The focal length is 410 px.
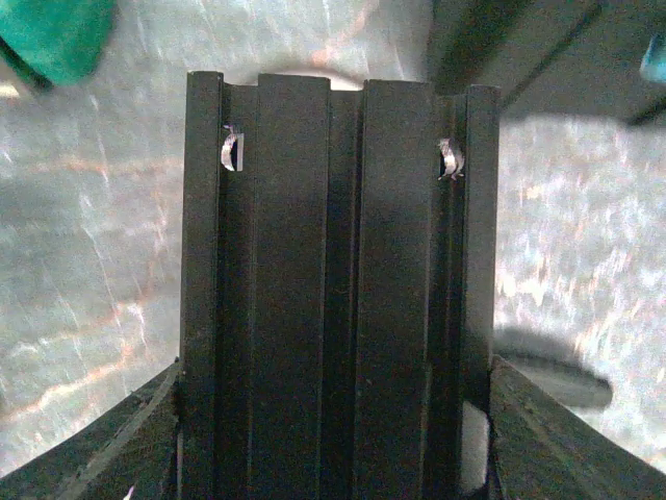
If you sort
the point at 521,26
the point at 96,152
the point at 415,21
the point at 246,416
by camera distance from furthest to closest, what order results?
the point at 415,21
the point at 96,152
the point at 521,26
the point at 246,416

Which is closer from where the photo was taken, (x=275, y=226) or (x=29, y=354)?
(x=275, y=226)

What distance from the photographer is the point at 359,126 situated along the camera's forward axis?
85 millimetres

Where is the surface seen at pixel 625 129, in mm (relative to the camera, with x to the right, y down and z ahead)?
(144, -62, 201)

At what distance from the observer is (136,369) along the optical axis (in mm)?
164

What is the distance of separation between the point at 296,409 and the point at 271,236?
33 mm

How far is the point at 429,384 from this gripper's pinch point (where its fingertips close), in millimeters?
23

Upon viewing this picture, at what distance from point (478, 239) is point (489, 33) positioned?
10.3 centimetres

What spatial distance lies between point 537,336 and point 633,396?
0.159 ft

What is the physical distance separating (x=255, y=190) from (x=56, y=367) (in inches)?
5.54

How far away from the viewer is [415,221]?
8.0 cm

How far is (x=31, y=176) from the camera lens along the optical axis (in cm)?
17.7

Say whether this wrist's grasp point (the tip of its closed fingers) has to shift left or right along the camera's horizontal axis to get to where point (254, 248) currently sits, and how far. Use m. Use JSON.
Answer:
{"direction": "left", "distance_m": 0.017}

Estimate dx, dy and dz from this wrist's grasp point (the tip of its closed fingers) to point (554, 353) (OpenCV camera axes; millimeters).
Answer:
(93, 10, 81)

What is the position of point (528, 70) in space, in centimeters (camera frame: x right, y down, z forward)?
(7.7, -7.4, 16.3)

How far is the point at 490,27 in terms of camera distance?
0.466ft

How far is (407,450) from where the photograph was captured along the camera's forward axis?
3.08 inches

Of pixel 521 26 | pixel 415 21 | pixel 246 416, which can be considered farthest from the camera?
pixel 415 21

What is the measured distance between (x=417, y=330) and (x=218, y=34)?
0.18m

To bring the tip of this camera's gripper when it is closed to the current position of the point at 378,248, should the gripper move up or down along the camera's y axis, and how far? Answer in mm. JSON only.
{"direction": "up", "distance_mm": 35}

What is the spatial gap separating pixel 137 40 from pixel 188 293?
0.570ft

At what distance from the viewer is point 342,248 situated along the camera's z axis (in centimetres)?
8.3

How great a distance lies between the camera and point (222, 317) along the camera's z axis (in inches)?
3.18

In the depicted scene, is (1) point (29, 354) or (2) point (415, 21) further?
(2) point (415, 21)

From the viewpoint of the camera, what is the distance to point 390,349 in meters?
0.08

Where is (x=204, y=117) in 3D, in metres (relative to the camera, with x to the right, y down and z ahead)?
(-0.027, -0.027, 0.080)

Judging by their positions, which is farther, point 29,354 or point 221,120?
point 29,354
